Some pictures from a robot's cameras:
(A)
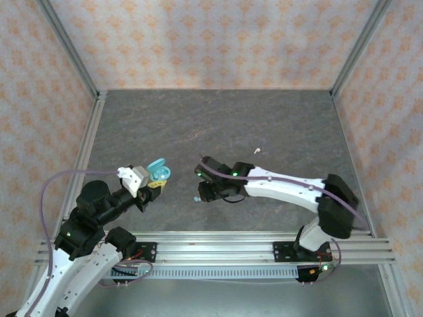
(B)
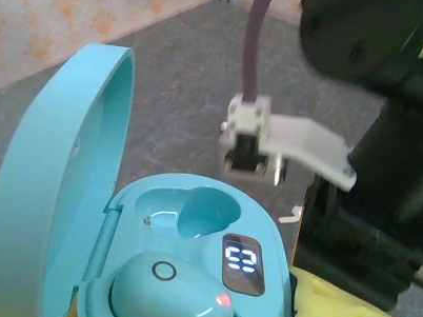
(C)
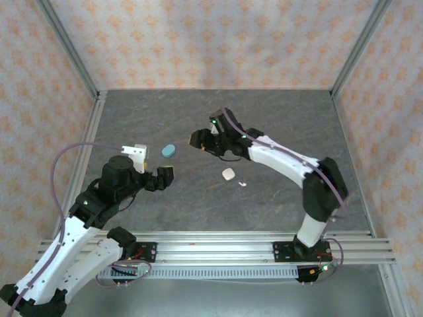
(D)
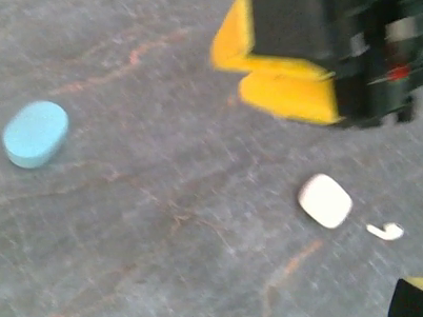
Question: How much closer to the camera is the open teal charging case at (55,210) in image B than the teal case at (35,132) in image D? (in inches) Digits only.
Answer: 10.8

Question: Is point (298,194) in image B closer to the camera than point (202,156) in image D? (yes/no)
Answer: no

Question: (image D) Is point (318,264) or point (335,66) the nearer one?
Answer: point (335,66)

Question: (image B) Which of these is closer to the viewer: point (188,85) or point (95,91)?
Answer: point (95,91)

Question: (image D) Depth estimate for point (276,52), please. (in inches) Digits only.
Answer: 7.5

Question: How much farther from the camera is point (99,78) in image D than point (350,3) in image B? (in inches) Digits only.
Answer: 9.7

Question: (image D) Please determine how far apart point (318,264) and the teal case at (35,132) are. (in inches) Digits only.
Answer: 10.6

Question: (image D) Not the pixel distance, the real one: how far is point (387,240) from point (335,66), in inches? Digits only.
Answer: 11.2

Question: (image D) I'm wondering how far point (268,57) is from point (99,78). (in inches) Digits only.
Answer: 9.9

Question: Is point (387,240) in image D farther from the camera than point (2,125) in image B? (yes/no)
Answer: no

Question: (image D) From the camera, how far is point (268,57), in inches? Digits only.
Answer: 7.7

